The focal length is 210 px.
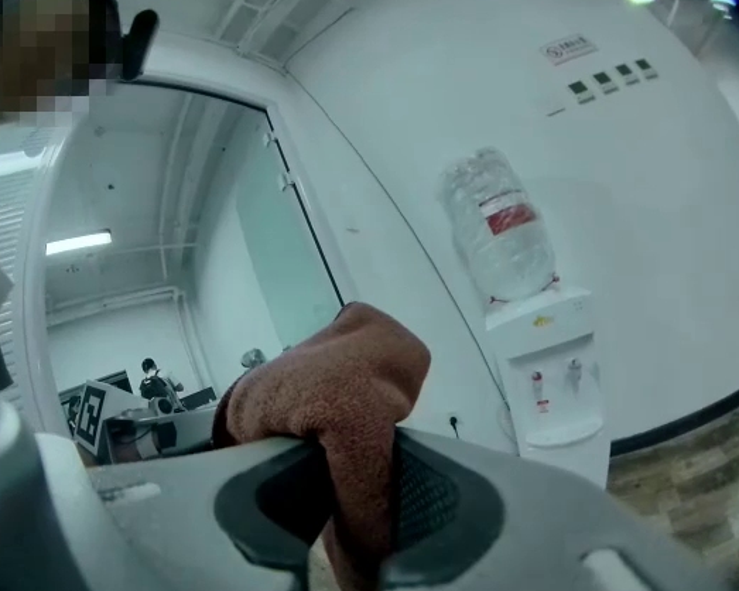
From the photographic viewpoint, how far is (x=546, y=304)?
1.471 ft

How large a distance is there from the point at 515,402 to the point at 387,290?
26.92 inches

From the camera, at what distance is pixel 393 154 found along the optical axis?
89.0 cm

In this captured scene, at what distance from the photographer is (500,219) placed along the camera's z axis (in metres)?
0.504

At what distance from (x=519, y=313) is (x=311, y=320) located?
861 millimetres

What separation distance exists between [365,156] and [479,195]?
67.8cm

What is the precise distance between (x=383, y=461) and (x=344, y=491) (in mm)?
21

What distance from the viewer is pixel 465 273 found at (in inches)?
31.82

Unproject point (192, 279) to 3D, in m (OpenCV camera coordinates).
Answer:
(-2.992, -0.348, 2.999)

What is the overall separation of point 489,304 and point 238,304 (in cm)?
223.3

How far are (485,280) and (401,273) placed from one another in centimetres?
40.2

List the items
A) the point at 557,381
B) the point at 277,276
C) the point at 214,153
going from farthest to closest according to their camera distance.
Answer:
1. the point at 214,153
2. the point at 277,276
3. the point at 557,381

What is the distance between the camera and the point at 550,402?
0.458 meters

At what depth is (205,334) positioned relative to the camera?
2900 millimetres

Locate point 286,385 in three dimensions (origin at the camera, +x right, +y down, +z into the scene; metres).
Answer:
(-0.034, 0.036, 0.077)

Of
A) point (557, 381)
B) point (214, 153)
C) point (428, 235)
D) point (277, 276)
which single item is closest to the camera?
point (557, 381)

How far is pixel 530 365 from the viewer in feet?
1.549

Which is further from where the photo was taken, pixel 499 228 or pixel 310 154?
pixel 310 154

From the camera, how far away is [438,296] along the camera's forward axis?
877 mm

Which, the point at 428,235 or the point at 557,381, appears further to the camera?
the point at 428,235

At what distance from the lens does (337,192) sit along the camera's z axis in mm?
1021

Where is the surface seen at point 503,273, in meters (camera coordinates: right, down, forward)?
(0.373, -0.067, 0.541)
